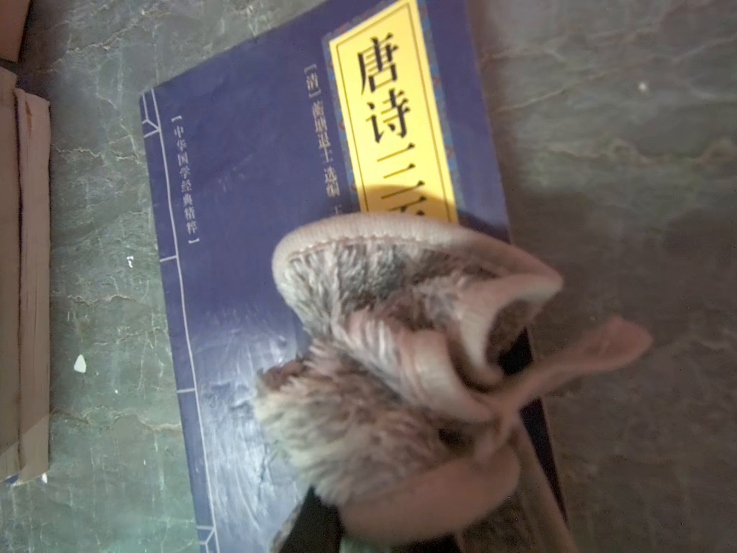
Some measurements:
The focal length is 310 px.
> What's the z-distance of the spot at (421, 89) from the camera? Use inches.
~3.7 inches
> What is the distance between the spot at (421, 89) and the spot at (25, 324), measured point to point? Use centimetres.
~21.9 centimetres
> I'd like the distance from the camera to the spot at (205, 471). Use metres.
~0.125 metres
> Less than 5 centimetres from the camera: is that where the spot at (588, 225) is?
no
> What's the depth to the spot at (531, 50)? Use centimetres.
~9.8 centimetres
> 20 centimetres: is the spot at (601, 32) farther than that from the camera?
no
